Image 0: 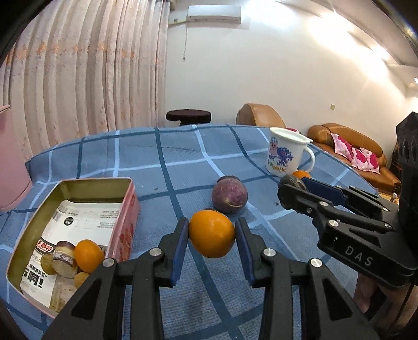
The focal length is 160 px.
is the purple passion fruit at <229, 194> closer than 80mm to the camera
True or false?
false
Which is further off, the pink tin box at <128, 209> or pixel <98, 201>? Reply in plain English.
Of the pair the pink tin box at <128, 209> and pixel <98, 201>, the one farther out is pixel <98, 201>.
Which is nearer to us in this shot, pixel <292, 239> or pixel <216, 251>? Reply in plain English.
When pixel <292, 239> and pixel <216, 251> are compared by distance to the camera, the closer is pixel <216, 251>.
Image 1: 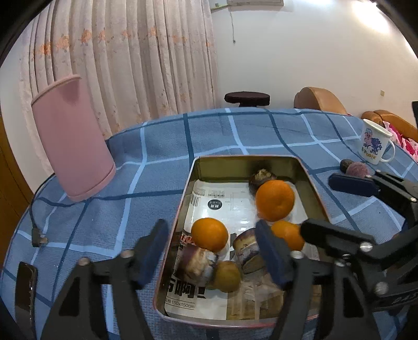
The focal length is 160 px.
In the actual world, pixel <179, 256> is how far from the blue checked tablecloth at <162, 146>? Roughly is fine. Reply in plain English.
The straight-line distance between pixel <179, 256> and the blue checked tablecloth at <162, 146> is 253mm.
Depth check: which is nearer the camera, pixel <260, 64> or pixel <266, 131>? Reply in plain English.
Of pixel <266, 131> and pixel <260, 64>, the one nearer the lens is pixel <266, 131>.
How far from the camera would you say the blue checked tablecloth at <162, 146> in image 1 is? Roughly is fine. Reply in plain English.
From where the picture was taken, the blue checked tablecloth at <162, 146> in image 1 is about 332mm away.
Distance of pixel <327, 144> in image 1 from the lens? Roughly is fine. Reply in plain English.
The photo places pixel <327, 144> in image 1 at a depth of 322mm.
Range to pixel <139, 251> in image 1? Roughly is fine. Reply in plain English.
Measured from the camera, pixel <139, 251> in image 1 is 76mm away.
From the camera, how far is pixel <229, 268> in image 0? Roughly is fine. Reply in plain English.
Pixel <229, 268> in image 0 lies at roughly 155mm from the camera.
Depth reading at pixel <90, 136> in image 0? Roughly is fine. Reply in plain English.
The distance between the camera and pixel <90, 136> in image 0 comes out to 321mm.
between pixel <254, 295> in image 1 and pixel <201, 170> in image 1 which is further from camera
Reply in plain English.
For pixel <254, 295> in image 1 versus pixel <201, 170> in image 1, the deeper object is pixel <201, 170> in image 1.
